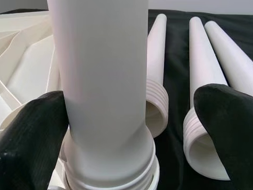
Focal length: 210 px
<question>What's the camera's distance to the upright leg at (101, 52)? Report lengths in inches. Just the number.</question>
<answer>2.7</answer>
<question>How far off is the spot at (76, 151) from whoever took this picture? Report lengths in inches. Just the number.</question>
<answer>3.6</answer>
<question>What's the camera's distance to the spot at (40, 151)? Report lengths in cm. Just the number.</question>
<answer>6.5</answer>
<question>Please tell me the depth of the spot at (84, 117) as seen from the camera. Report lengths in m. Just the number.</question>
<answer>0.081</answer>
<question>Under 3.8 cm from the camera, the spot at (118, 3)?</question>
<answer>no</answer>
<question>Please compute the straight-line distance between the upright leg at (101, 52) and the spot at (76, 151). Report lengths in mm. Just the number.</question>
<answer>47</answer>
